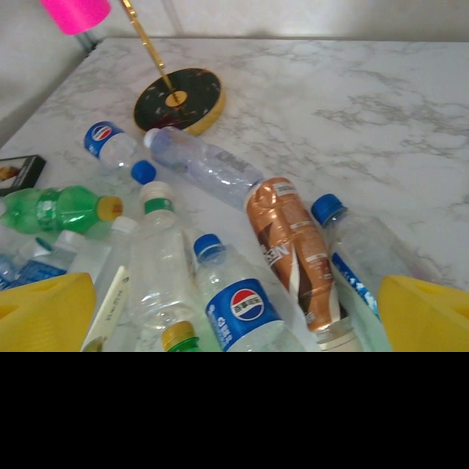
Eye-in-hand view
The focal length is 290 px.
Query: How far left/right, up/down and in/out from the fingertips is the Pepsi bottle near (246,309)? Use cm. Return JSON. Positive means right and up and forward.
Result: {"right_cm": 0.8, "up_cm": -12.0, "forward_cm": 9.6}
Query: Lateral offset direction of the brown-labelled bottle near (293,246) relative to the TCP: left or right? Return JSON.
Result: {"value": "right"}
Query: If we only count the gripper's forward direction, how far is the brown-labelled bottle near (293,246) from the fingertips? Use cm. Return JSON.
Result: {"value_cm": 13.3}
